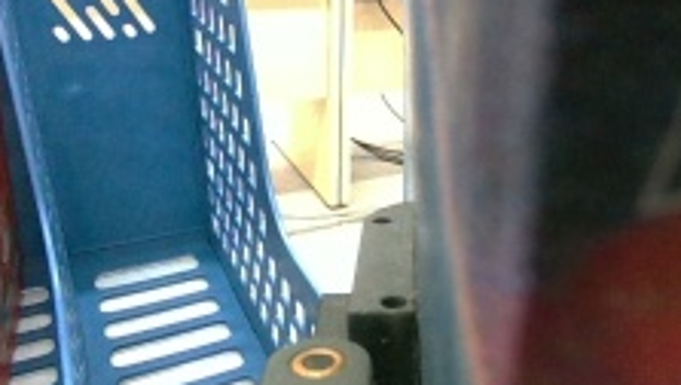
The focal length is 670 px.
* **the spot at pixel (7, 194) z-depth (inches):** 14.0
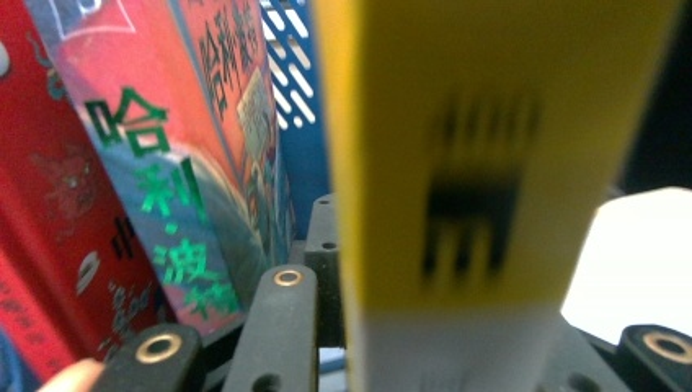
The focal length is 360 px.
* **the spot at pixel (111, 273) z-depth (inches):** 4.4
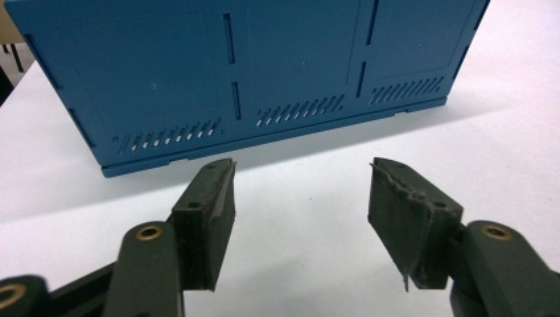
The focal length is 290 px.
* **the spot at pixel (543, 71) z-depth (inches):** 10.6
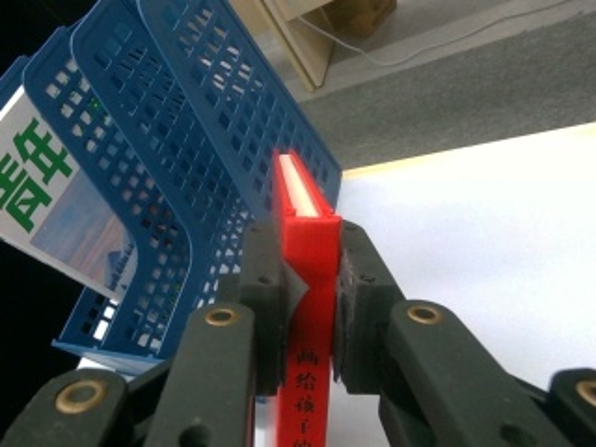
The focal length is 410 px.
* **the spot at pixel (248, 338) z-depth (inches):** 2.6
